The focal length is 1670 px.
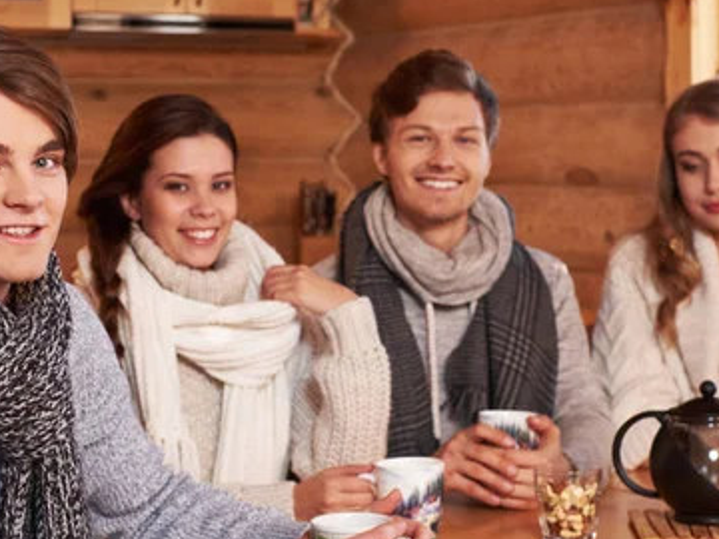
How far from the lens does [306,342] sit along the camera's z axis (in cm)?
275

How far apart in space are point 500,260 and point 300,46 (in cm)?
242

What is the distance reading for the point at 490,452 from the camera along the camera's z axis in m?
2.33

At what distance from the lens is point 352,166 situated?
5174 mm

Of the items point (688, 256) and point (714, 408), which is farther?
point (688, 256)

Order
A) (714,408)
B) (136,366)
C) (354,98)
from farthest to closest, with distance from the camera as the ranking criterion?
(354,98), (136,366), (714,408)

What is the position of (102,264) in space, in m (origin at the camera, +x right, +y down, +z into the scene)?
(-0.42, -0.01, 2.69)

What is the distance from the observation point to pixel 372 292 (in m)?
2.82

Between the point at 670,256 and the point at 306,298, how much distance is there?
2.28 ft

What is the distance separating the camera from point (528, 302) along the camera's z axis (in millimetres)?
2846

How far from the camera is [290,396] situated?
2738 mm

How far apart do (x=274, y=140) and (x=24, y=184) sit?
133 inches

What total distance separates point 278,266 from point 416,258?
231mm

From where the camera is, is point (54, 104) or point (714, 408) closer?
point (54, 104)

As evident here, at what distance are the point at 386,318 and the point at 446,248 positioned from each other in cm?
17

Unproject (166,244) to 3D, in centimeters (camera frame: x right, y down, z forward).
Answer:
(-31, -4, 269)

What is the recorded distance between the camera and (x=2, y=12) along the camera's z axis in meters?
4.26

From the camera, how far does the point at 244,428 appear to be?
262cm

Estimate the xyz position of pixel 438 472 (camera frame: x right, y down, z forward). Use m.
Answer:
(0.10, 0.25, 2.07)

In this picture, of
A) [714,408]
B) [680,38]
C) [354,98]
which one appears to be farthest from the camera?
[354,98]

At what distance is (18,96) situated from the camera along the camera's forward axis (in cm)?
177

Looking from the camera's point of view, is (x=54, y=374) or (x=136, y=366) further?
(x=136, y=366)

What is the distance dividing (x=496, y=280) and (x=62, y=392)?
1.14 metres
